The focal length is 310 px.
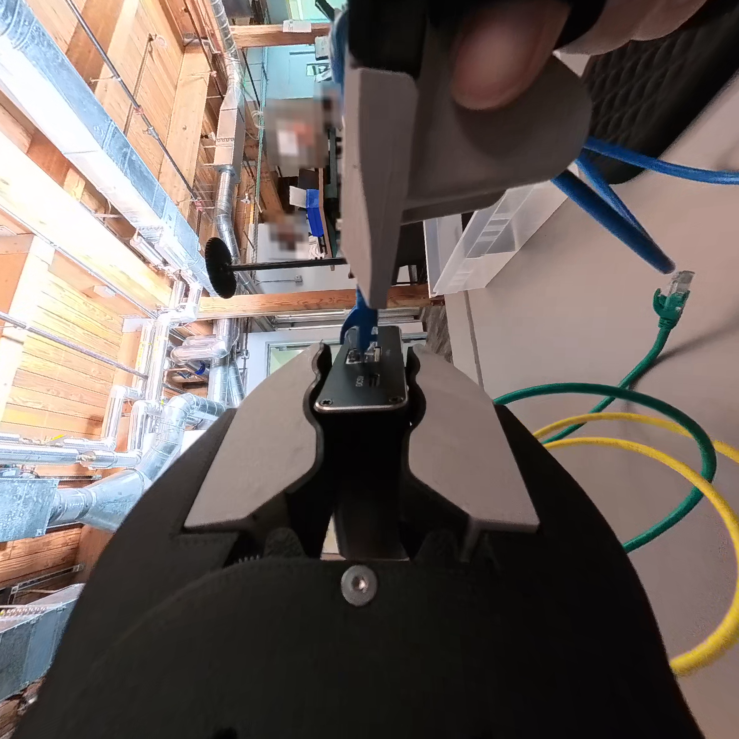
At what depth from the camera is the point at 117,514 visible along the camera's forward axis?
229.2cm

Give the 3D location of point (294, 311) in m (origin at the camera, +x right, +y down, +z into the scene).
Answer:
(-0.820, -0.631, 3.380)

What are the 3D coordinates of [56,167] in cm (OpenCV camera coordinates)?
(-238.2, -154.1, 236.2)

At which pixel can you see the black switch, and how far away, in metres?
[360,390], 0.093 metres

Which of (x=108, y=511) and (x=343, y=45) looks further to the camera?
(x=108, y=511)

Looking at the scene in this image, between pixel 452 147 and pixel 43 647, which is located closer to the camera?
pixel 452 147

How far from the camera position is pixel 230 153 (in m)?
4.36

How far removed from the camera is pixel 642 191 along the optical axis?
246 millimetres

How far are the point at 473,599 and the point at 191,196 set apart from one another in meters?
5.06

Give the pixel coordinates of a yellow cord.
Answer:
(695, 478)

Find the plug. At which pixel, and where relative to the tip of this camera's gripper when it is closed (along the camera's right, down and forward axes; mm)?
(360, 331), offset (-3, -5, -31)

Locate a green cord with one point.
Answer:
[664,324]

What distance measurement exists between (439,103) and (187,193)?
5.04m

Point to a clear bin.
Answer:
(480, 248)

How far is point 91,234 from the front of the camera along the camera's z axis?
2.27 metres

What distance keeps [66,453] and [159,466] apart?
82.8 cm

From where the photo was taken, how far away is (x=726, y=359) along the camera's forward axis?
194 mm

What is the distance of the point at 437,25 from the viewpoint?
0.07 meters

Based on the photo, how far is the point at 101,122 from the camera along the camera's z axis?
2.06 m

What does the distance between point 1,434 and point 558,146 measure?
2.78m

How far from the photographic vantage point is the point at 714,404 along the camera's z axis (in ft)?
0.66

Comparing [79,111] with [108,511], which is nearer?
[79,111]
